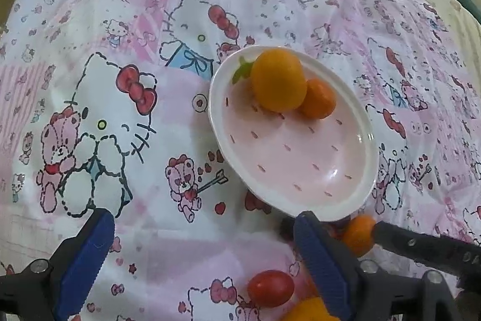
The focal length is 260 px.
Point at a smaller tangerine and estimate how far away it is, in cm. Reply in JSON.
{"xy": [319, 104], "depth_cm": 25.2}
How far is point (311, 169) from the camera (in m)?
0.246
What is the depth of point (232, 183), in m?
0.217
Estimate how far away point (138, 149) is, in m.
0.197
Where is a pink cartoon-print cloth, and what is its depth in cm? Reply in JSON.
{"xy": [130, 9], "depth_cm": 25.5}
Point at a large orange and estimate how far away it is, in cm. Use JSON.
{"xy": [277, 74], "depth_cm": 22.3}
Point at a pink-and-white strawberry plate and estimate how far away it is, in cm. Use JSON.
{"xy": [298, 163], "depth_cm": 24.6}
